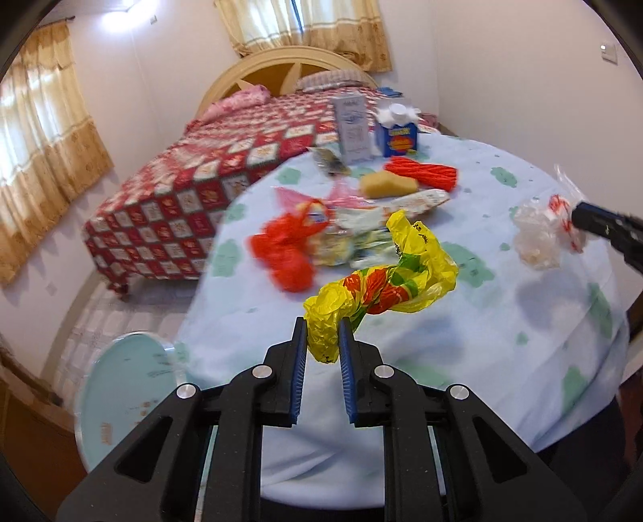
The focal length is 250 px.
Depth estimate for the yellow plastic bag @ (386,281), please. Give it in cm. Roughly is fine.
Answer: 13 centimeters.
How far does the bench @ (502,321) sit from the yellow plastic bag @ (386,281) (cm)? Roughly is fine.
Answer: It's about 12 centimeters.
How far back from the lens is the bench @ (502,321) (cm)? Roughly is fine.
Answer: It's about 16 centimeters away.
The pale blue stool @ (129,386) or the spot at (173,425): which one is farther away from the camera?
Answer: Farther: the pale blue stool @ (129,386)
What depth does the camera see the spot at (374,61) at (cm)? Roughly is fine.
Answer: Close to 174 centimeters.
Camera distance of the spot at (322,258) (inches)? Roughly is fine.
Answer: Approximately 10 inches.
